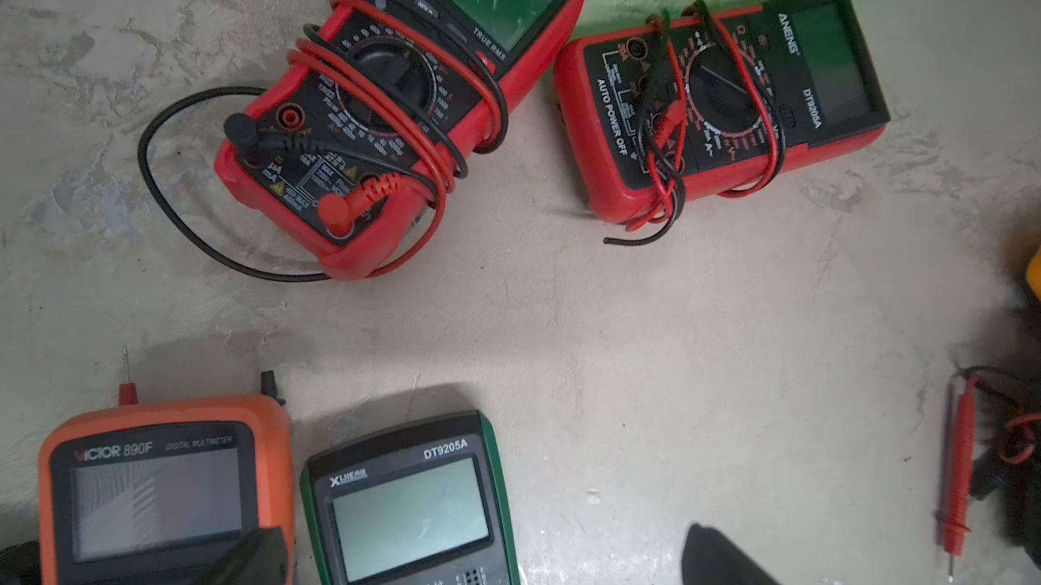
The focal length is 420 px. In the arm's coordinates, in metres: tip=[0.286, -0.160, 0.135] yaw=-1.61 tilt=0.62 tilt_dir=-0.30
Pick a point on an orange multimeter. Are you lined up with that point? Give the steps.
Orange multimeter: pixel (162, 479)
Going straight down, the gripper lands at: (449, 462)
Gap right in the image ≈ -0.105 m
Gap up in the image ≈ 0.001 m
Image right, in the arm's axes = (cos(yaw), sin(yaw)) = (cos(-1.61), sin(-1.61)) = (-0.039, -0.999)
Image up, in the arm's axes = (-sin(yaw), cos(yaw)) = (0.999, -0.039)
Move = gap right * image right + gap up * image up = -0.105 * (-0.039, -0.999) + 0.001 * (0.999, -0.039) = (0.005, 0.105) m
Goal = tip + move = (0.286, -0.160) + (0.005, 0.105) = (0.291, -0.055) m
Distance to move = sqrt(0.005^2 + 0.105^2) = 0.105 m
Lined up (within 0.02 m)? 0.105 >= 0.02, so no
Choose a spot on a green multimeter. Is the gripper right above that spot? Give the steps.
Green multimeter: pixel (403, 495)
Going straight down, the gripper lands at: (449, 462)
Gap right in the image ≈ -0.020 m
Gap up in the image ≈ -0.013 m
Image right, in the arm's axes = (cos(yaw), sin(yaw)) = (cos(-1.61), sin(-1.61)) = (-0.039, -0.999)
Image up, in the arm's axes = (-sin(yaw), cos(yaw)) = (0.999, -0.039)
Move = gap right * image right + gap up * image up = -0.020 * (-0.039, -0.999) + (-0.013) * (0.999, -0.039) = (-0.012, 0.020) m
Goal = tip + move = (0.286, -0.160) + (-0.012, 0.020) = (0.274, -0.140) m
Distance to move = sqrt((-0.012)^2 + 0.020^2) = 0.023 m
Lined up (within 0.02 m)? 0.023 >= 0.02, so no
